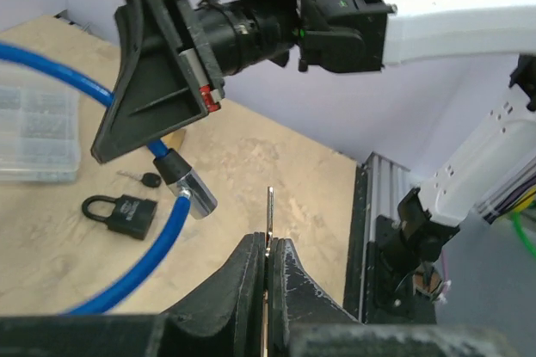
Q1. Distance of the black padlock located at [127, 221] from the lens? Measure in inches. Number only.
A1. 18.4

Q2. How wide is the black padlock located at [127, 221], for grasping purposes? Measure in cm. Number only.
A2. 5.0

